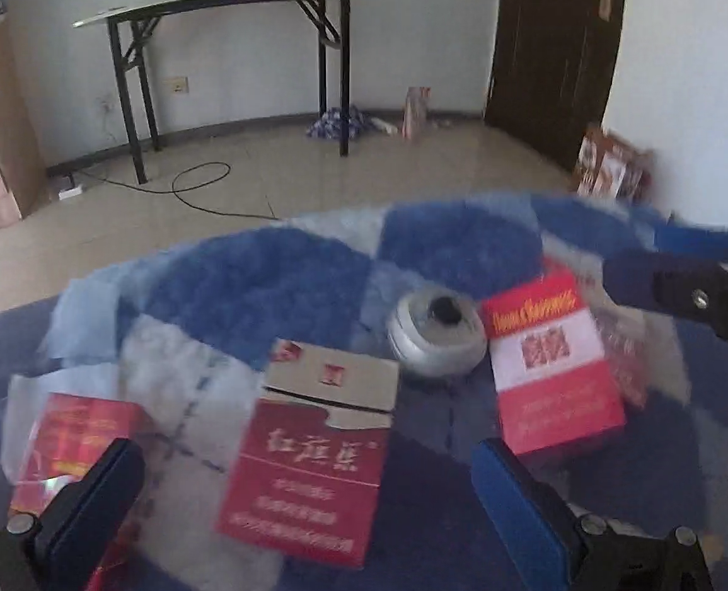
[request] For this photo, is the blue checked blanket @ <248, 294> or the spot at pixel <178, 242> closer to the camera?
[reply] The blue checked blanket @ <248, 294>.
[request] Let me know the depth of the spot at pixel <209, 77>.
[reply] 145 cm.
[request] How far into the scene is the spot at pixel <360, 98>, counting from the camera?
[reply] 180 cm.
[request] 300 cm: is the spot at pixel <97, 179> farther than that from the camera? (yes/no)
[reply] No.
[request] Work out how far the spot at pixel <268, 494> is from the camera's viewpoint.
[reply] 12 cm.
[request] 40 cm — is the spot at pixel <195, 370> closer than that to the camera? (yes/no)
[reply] Yes.
